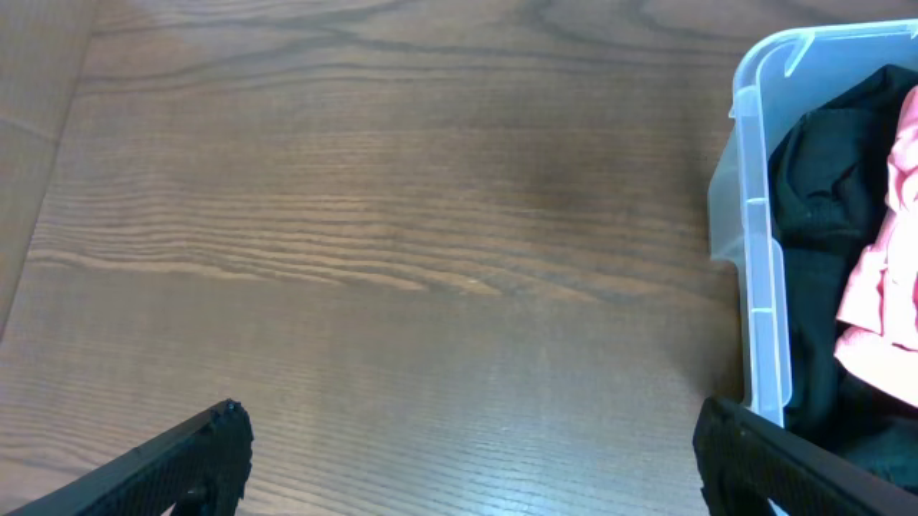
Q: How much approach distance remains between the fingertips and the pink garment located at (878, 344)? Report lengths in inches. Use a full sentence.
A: The along-axis distance from the fingertips to the pink garment located at (878, 344) works out to 4.5 in.
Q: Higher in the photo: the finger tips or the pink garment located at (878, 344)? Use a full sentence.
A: The pink garment located at (878, 344) is higher in the photo.
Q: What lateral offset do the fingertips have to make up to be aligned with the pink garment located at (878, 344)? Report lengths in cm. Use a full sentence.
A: To line the gripper up with the pink garment located at (878, 344), it needs to move 20.5 cm to the right.
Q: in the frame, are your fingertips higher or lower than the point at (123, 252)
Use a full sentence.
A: The fingertips are lower in the frame.
